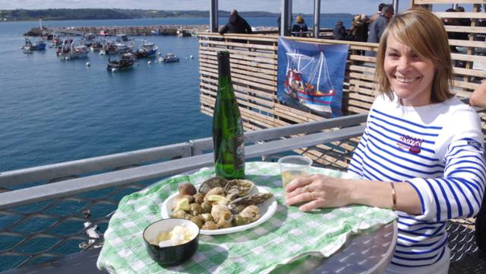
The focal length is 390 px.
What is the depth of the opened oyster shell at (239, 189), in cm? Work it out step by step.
Opposite edges: (225, 192), (253, 183)
Real span: about 10.5 cm
Span in the image = sqrt((253 - 225)^2 + (192 - 183)^2) = 29 px
Distance = focal length * real span / span in the image = 390 * 10.5 / 29 = 141.2 cm
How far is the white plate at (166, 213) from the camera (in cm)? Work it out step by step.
Opposite edges: (160, 215), (278, 205)
Real span: about 38.5 cm
Span in the image = sqrt((278 - 160)^2 + (215 - 205)^2) = 118 px
Distance = focal length * real span / span in the image = 390 * 38.5 / 118 = 127.2 cm
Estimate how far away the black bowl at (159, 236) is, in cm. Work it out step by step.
Opposite edges: (142, 237), (198, 237)
Real span: about 14.4 cm
Span in the image = 198 - 142 = 56 px
Distance = focal length * real span / span in the image = 390 * 14.4 / 56 = 100.3 cm
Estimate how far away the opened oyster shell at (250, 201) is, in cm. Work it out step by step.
Opposite edges: (229, 209), (270, 192)
Real span: about 14.9 cm
Span in the image = sqrt((270 - 229)^2 + (209 - 192)^2) = 44 px
Distance = focal length * real span / span in the image = 390 * 14.9 / 44 = 132.1 cm
